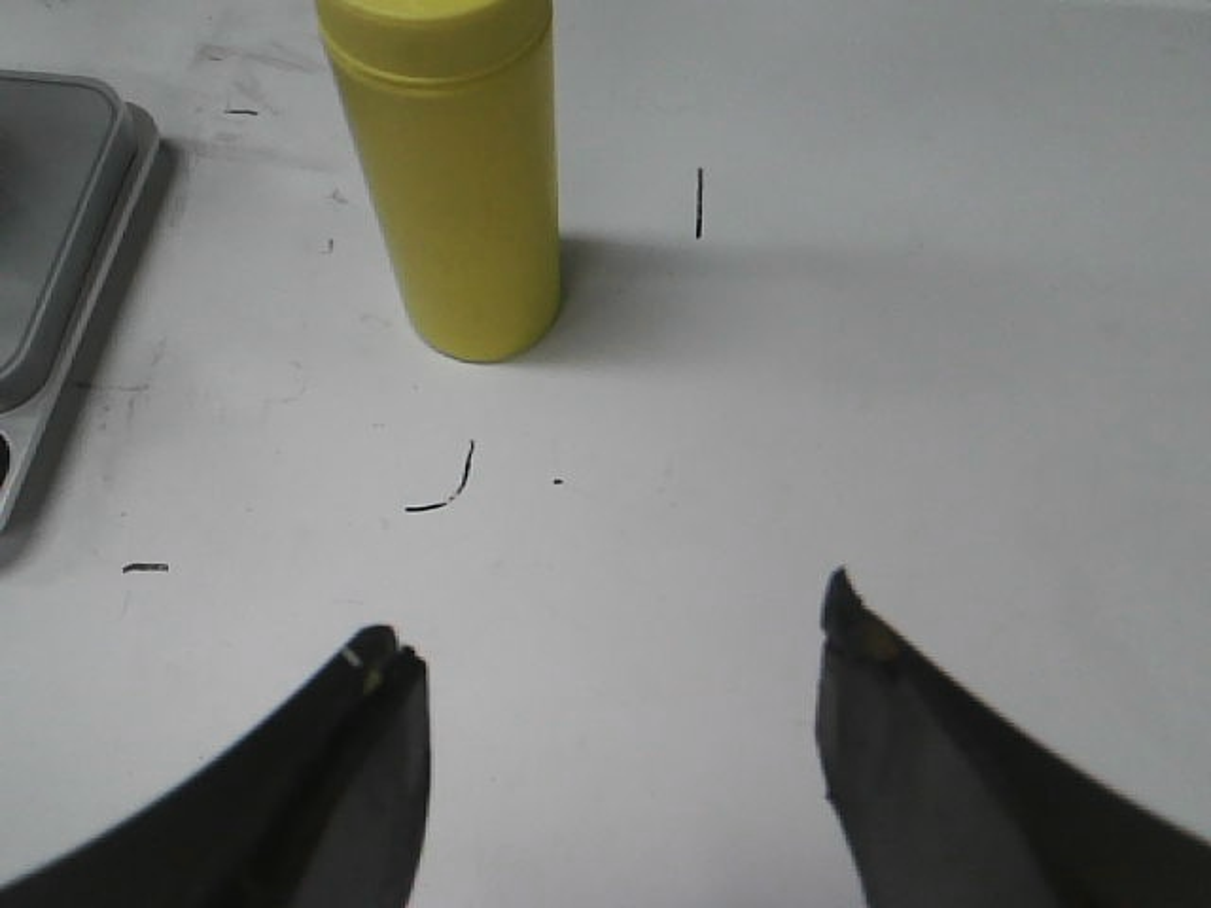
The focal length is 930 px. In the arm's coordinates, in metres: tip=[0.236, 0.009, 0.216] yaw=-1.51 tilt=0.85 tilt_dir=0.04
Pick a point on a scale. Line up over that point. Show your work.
Scale: pixel (78, 146)
Where the gripper would land: (611, 834)
Error right in the image ≈ -0.203 m
Error up in the image ≈ 0.243 m
Image right, in the arm's axes = (cos(yaw), sin(yaw)) = (cos(-1.51), sin(-1.51)) = (0.061, -0.998)
Image up, in the arm's axes = (-sin(yaw), cos(yaw)) = (0.998, 0.061)
Move = error right × image right + error up × image up = -0.203 × (0.061, -0.998) + 0.243 × (0.998, 0.061) = (0.230, 0.217) m
New position = tip + move = (0.236, 0.009) + (0.230, 0.217) = (0.466, 0.226) m
Distance to move = √(0.230² + 0.217²) = 0.316 m
Lined up already (within 0.02 m)? 0.316 ≥ 0.02, so no
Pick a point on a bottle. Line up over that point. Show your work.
Bottle: pixel (443, 80)
Where the gripper would land: (611, 834)
Error right in the image ≈ -0.042 m
Error up in the image ≈ 0.167 m
Image right, in the arm's axes = (cos(yaw), sin(yaw)) = (cos(-1.51), sin(-1.51)) = (0.061, -0.998)
Image up, in the arm's axes = (-sin(yaw), cos(yaw)) = (0.998, 0.061)
Move = error right × image right + error up × image up = -0.042 × (0.061, -0.998) + 0.167 × (0.998, 0.061) = (0.164, 0.052) m
New position = tip + move = (0.236, 0.009) + (0.164, 0.052) = (0.400, 0.061) m
Distance to move = √(0.164² + 0.052²) = 0.172 m
Lined up already (within 0.02 m)? 0.172 ≥ 0.02, so no
